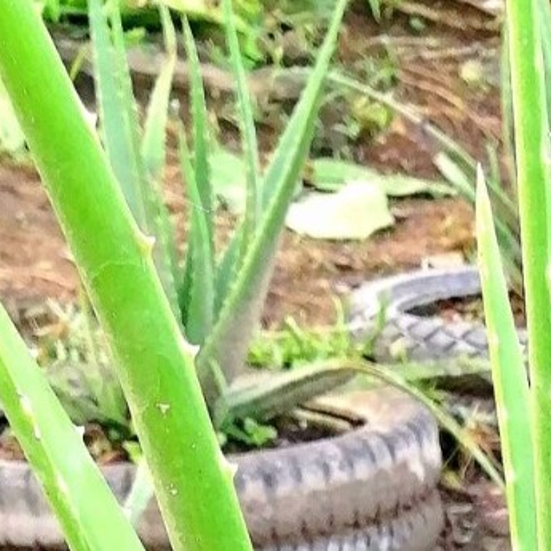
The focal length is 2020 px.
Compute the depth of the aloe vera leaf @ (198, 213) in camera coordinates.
203.7 cm.
